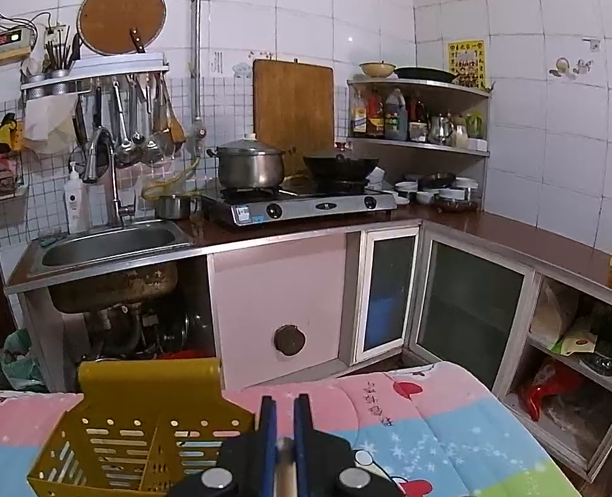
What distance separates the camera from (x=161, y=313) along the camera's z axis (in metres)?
1.46

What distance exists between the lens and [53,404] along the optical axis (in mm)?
367

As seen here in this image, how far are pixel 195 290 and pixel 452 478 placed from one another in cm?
107.1

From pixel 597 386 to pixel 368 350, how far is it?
1.02 m

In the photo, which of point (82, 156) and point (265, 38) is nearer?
point (82, 156)

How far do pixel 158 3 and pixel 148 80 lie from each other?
370mm

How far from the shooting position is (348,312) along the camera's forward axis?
1.50m

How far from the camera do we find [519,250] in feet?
3.81

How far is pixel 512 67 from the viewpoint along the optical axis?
1.54m

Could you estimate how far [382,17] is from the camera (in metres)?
1.87

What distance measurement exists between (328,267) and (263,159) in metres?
0.46

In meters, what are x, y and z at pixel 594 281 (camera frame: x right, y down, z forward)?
(0.900, 0.060, 0.912)

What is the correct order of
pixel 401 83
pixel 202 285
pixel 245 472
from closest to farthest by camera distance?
1. pixel 245 472
2. pixel 202 285
3. pixel 401 83

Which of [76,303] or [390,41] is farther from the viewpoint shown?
[390,41]

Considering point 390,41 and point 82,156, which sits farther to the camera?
point 390,41

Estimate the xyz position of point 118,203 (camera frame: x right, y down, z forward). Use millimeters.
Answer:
(-721, -195, 1329)

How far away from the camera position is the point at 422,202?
1861 millimetres

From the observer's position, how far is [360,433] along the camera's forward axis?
14.21 inches

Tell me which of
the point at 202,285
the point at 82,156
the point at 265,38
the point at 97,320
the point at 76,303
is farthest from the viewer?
the point at 265,38

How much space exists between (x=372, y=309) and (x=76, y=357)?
1322 mm

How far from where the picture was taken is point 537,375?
4.071ft

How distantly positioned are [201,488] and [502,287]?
1378 millimetres

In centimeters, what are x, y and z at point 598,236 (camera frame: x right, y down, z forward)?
(131.8, -11.8, 131.8)
